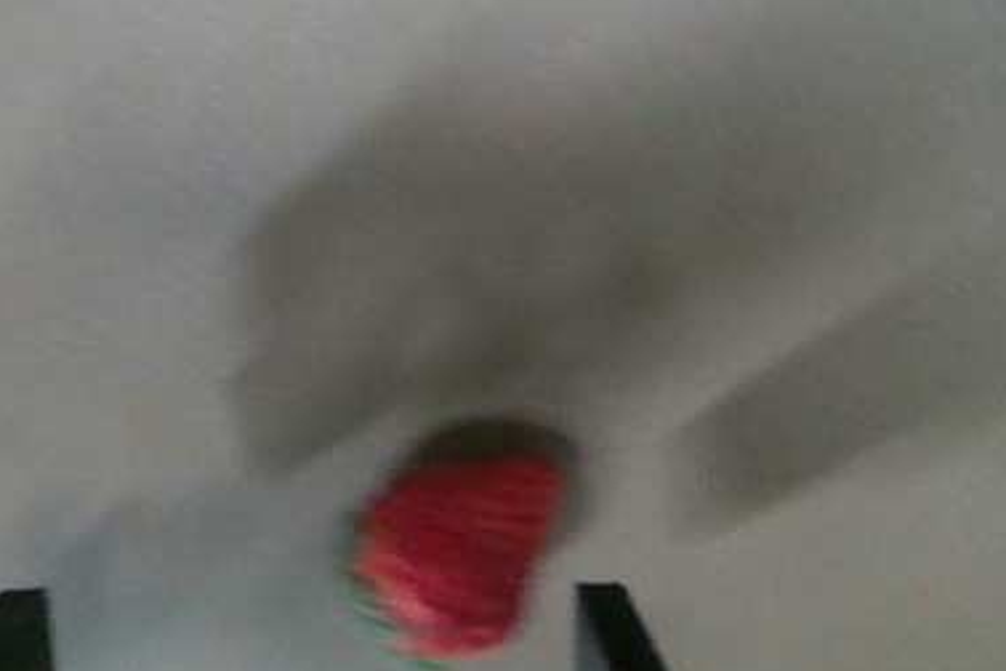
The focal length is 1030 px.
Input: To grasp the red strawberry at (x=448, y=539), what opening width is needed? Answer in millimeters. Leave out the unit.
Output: 29
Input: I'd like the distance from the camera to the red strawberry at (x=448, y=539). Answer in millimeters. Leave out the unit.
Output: 159
